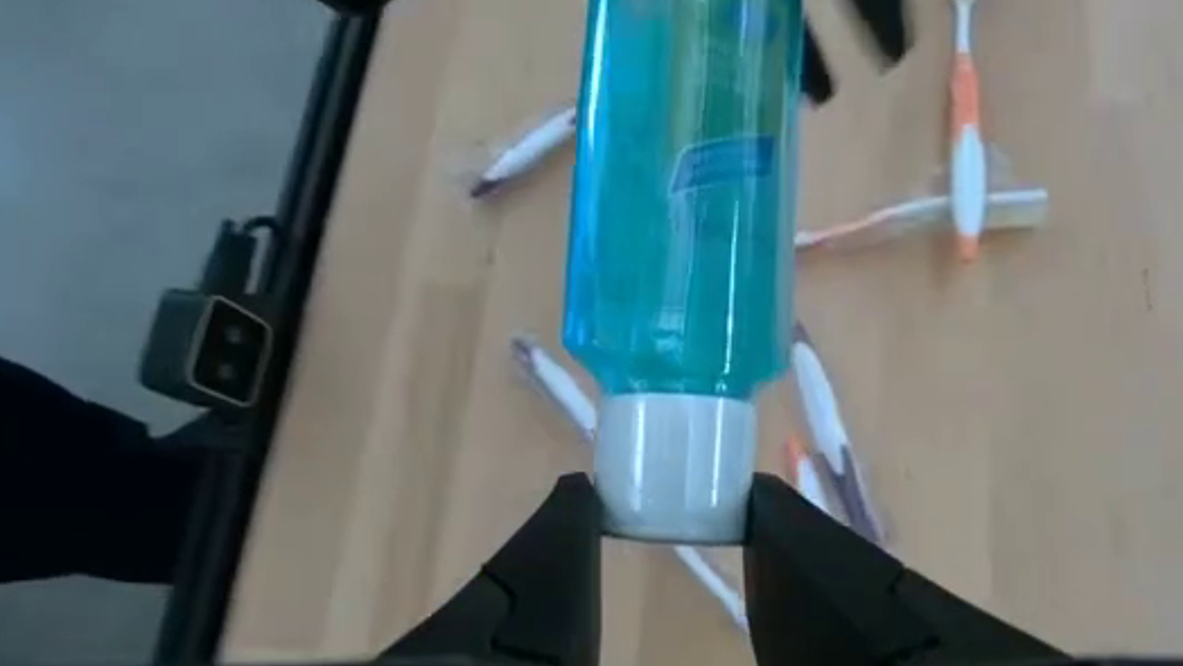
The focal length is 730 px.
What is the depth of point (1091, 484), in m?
0.300
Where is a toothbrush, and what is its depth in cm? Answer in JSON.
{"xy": [969, 161], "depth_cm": 32.5}
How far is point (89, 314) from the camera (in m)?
1.339
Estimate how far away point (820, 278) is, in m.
0.339
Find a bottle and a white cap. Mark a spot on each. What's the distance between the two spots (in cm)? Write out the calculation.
Bottle: pixel (685, 183), depth ≈ 9.8 cm
White cap: pixel (673, 459), depth ≈ 9.6 cm
Gap across the image ≈ 3.7 cm
Depth gap = 9.8 − 9.6 = 0.2 cm
Total distance = √(gap across the image² + depth gap²) = √(3.7² + 0.2²) = 3.7 cm
